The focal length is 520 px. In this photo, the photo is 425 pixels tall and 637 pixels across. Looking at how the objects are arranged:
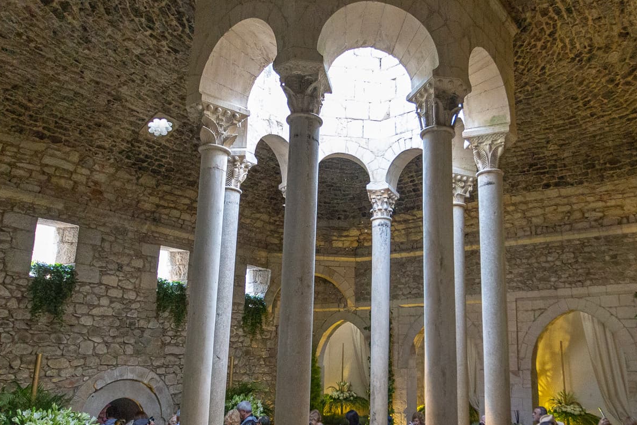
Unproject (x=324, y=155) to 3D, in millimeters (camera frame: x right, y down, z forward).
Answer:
(117, -846, 8112)

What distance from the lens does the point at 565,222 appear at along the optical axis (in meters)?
10.0

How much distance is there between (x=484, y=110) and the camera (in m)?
5.75

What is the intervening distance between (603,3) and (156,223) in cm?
823

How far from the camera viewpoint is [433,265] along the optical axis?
438cm

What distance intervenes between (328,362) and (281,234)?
5630 mm

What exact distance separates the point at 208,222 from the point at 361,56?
460 centimetres

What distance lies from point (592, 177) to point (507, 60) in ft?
15.9

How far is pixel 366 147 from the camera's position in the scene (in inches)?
323

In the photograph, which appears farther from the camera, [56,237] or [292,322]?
[56,237]

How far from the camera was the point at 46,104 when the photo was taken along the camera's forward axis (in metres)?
8.07

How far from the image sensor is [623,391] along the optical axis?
365 inches

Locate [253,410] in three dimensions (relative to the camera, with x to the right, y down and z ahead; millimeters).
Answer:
(-1246, 3879, 10080)

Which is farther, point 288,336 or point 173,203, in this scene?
point 173,203

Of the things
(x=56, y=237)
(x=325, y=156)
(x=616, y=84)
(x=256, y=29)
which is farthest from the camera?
(x=56, y=237)

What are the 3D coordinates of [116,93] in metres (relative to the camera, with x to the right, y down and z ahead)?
(-2.76, -1.62, 7.83)

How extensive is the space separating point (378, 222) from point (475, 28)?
357 centimetres

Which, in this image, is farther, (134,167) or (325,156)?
(134,167)

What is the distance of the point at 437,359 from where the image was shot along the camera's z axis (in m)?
4.15

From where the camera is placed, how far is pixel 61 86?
768 centimetres

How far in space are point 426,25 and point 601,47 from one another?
2.82 meters

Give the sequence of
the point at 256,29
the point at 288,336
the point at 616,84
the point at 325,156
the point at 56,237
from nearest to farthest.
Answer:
the point at 288,336 → the point at 256,29 → the point at 616,84 → the point at 325,156 → the point at 56,237

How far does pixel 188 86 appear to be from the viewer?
546 cm
